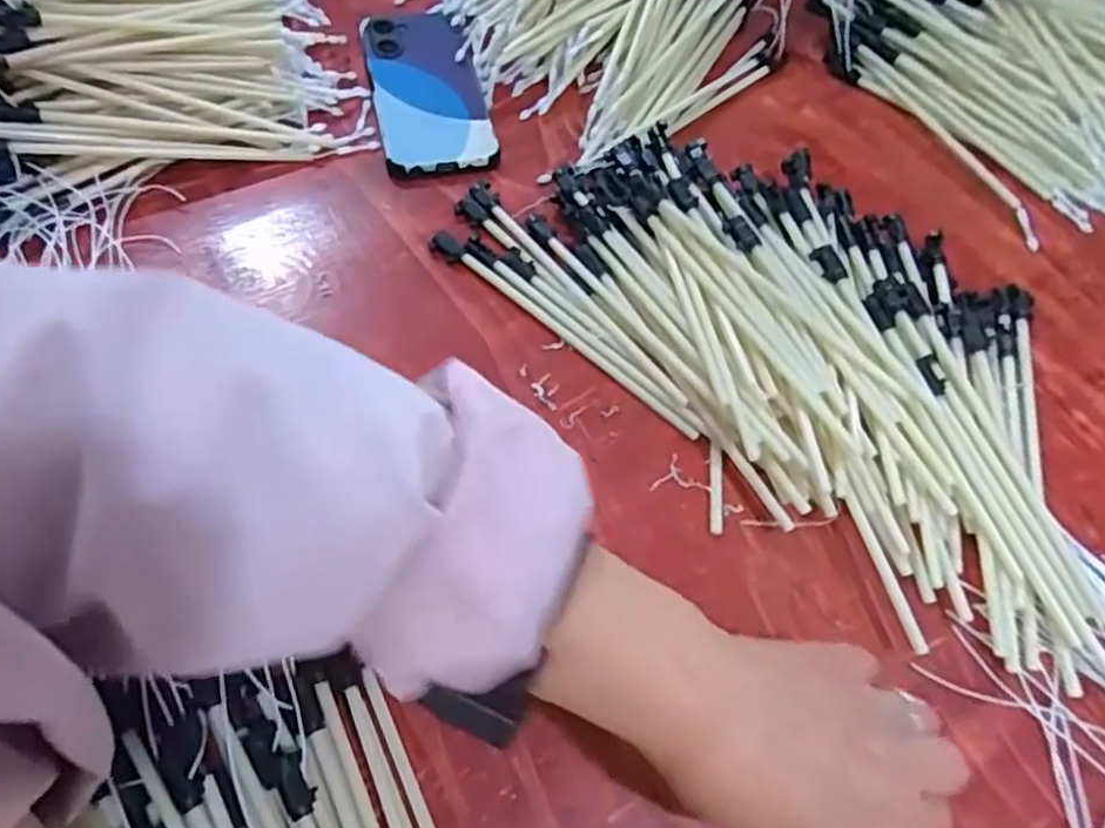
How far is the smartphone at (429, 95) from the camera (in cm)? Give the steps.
Edges: (412, 14), (443, 175)
Physical size parallel to the image plane ≈ 11.8 cm
Apparent size = √((443 - 412)² + (175 - 14)²) = 164 px
Focal length ≈ 730 px
Depth = focal length · physical size / apparent size = 730 · 11.8 / 164 = 52.5 cm
